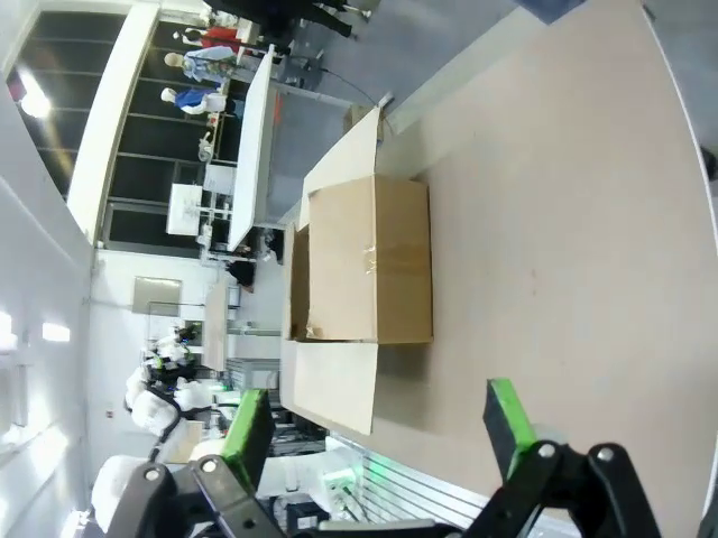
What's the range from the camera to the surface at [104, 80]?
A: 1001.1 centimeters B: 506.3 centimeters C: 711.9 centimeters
B
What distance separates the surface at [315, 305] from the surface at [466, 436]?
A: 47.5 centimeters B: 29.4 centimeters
B
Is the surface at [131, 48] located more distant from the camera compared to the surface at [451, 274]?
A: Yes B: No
A
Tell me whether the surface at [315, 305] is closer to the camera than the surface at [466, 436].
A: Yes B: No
B
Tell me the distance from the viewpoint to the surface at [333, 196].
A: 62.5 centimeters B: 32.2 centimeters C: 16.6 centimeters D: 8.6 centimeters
A
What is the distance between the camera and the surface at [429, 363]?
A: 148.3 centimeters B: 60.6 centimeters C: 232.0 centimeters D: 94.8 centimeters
B
